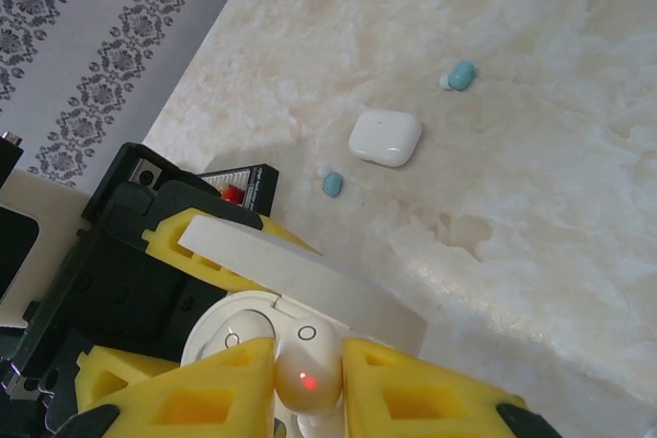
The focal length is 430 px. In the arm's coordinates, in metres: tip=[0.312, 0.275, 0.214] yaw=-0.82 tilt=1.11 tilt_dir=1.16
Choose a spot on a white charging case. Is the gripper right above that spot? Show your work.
White charging case: pixel (385, 136)
Where the gripper would land: (309, 359)
Offset right in the picture ≈ -0.060 m (measured parallel to the ground, though from here the point appears right of the landing spot)
Offset up in the picture ≈ 0.193 m
Picture right, in the arm's axes = (cos(yaw), sin(yaw)) = (cos(-0.82), sin(-0.82)) = (0.682, -0.731)
Picture up, in the arm's axes = (-sin(yaw), cos(yaw)) = (0.731, 0.682)
Move = offset right × picture right + offset up × picture up = -0.060 × (0.682, -0.731) + 0.193 × (0.731, 0.682) = (0.100, 0.175) m
New position = tip + move = (0.312, 0.275) + (0.100, 0.175) = (0.412, 0.450) m
Distance to move = √(0.100² + 0.175²) = 0.202 m
Lined up (within 0.02 m)? 0.202 ≥ 0.02, so no
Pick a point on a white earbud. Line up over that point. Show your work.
White earbud: pixel (248, 324)
Where the gripper would land: (309, 359)
Offset right in the picture ≈ -0.020 m
Offset up in the picture ≈ 0.011 m
Picture right, in the arm's axes = (cos(yaw), sin(yaw)) = (cos(-0.82), sin(-0.82)) = (0.682, -0.731)
Picture up, in the arm's axes = (-sin(yaw), cos(yaw)) = (0.731, 0.682)
Move = offset right × picture right + offset up × picture up = -0.020 × (0.682, -0.731) + 0.011 × (0.731, 0.682) = (-0.006, 0.022) m
New position = tip + move = (0.312, 0.275) + (-0.006, 0.022) = (0.306, 0.297) m
Distance to move = √((-0.006)² + 0.022²) = 0.023 m
Lined up already (within 0.02 m)? 0.023 ≥ 0.02, so no
